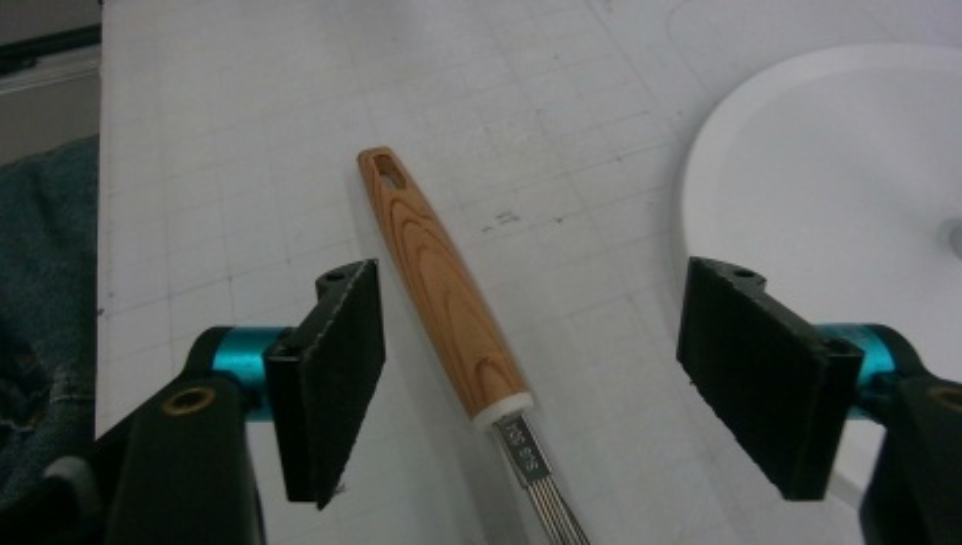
> Let's figure out how wide the wooden handle at pixel 443,289 is.
1: 1.4 inches
2: 0.8 inches
2: 0.8 inches
> Find the distance between the wooden handle at pixel 443,289 and the camera.
1: 4.0 inches
2: 6.3 inches
2: 6.3 inches
